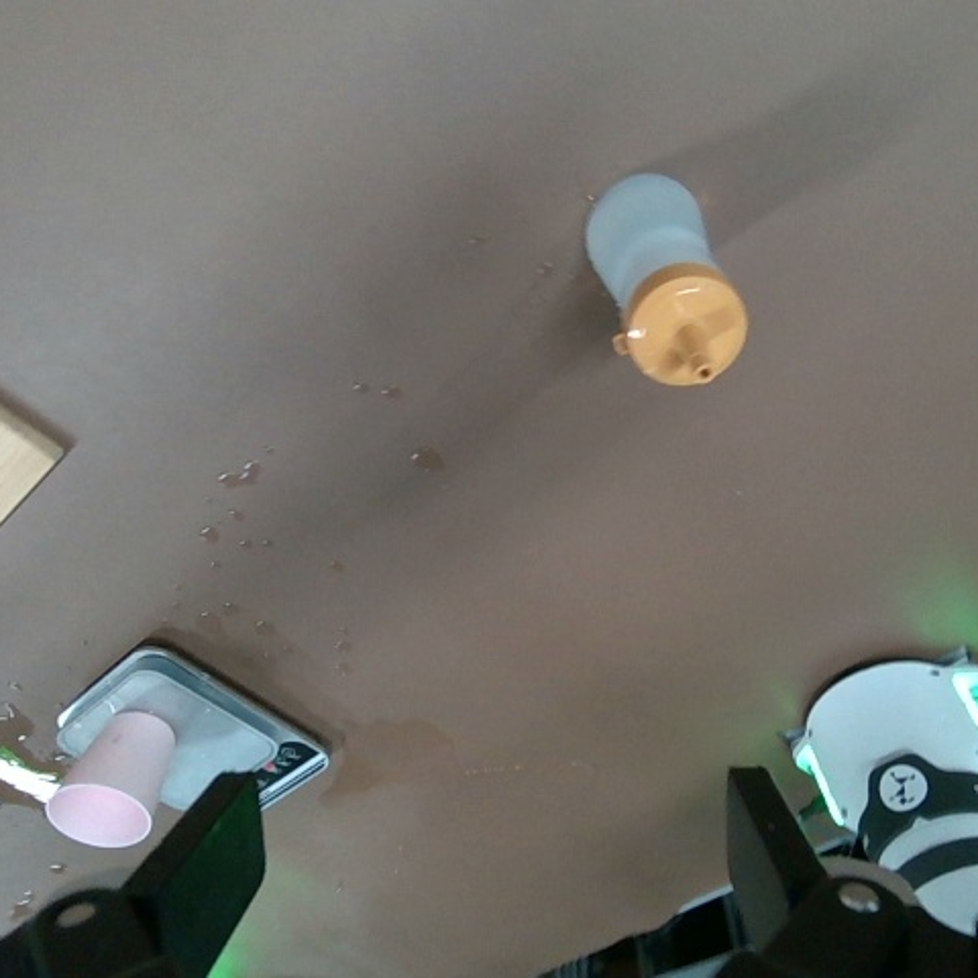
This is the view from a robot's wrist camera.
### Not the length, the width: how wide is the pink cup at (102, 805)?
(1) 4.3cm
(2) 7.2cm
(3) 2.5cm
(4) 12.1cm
2

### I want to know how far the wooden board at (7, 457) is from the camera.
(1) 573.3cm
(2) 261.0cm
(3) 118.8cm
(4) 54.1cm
4

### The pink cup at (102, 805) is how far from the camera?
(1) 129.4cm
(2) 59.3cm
2

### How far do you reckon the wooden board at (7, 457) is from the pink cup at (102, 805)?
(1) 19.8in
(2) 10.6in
2

